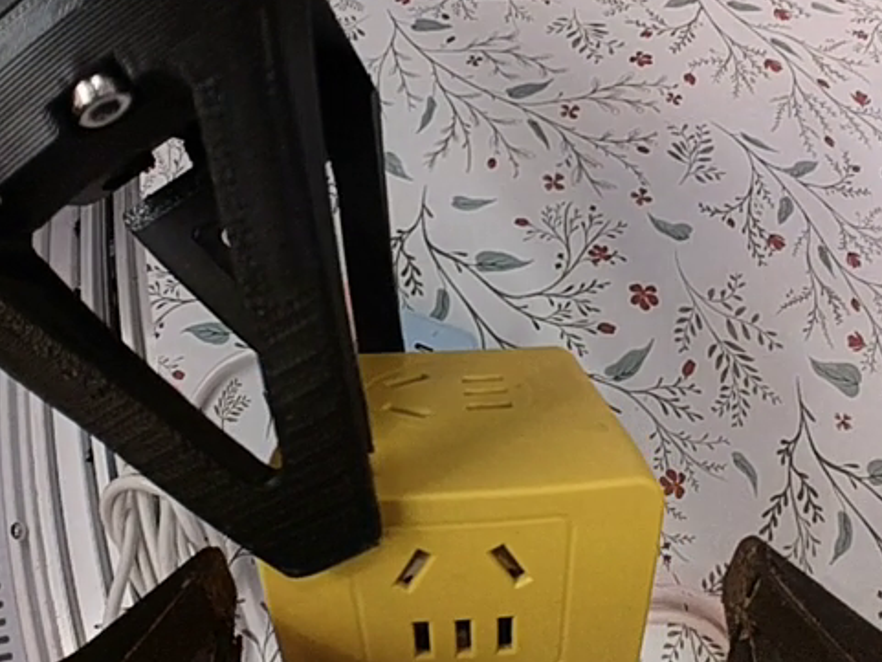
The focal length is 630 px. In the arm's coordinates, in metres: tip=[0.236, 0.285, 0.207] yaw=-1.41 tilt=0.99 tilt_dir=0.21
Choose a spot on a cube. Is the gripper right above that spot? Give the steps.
Cube: pixel (507, 507)
Going straight down, the gripper lands at: (479, 585)
Offset right in the image ≈ 0.007 m
Offset up in the image ≈ 0.010 m
Image right, in the arm's axes = (cos(yaw), sin(yaw)) = (cos(-1.41), sin(-1.41)) = (0.160, -0.987)
Image up, in the arm's axes = (-sin(yaw), cos(yaw)) = (0.987, 0.160)
Move = offset right × image right + offset up × image up = 0.007 × (0.160, -0.987) + 0.010 × (0.987, 0.160) = (0.011, -0.005) m
New position = tip + move = (0.236, 0.285) + (0.011, -0.005) = (0.247, 0.280) m
Distance to move = √(0.011² + (-0.005)²) = 0.012 m
Lined up (within 0.02 m)? 0.012 < 0.02, so yes
